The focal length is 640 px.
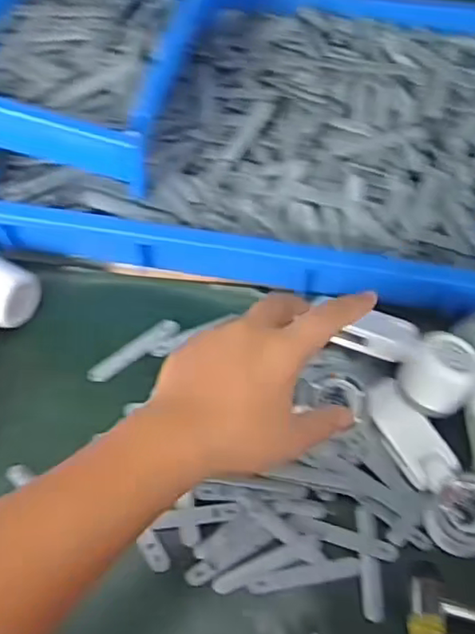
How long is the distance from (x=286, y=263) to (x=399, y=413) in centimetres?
17.3

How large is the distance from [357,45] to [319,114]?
0.382ft

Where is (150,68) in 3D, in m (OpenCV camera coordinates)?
(-0.079, -0.222, 0.609)

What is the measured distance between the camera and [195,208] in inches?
24.72

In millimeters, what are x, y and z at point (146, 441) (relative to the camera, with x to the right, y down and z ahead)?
(-50, 69, 344)

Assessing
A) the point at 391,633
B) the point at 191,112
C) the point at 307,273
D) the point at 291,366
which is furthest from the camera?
the point at 191,112

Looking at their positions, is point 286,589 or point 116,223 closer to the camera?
point 286,589

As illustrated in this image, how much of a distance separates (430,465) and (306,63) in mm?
442

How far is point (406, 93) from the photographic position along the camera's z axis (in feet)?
2.315

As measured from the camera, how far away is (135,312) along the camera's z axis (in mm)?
650

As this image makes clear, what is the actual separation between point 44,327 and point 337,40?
453 mm

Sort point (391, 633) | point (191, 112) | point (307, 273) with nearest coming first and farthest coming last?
point (391, 633) < point (307, 273) < point (191, 112)

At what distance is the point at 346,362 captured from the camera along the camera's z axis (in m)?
0.607

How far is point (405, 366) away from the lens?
0.577m

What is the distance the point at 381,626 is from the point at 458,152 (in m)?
0.476

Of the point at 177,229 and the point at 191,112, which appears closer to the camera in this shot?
the point at 177,229

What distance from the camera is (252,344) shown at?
38.3cm

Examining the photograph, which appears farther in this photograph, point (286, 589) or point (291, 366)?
point (286, 589)

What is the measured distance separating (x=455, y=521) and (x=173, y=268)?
0.349 meters

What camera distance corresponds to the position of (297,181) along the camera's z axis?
663 mm

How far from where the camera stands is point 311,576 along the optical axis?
0.520 metres

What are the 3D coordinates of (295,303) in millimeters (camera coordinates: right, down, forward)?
(40, -8, 443)

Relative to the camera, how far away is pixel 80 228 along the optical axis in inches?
25.16
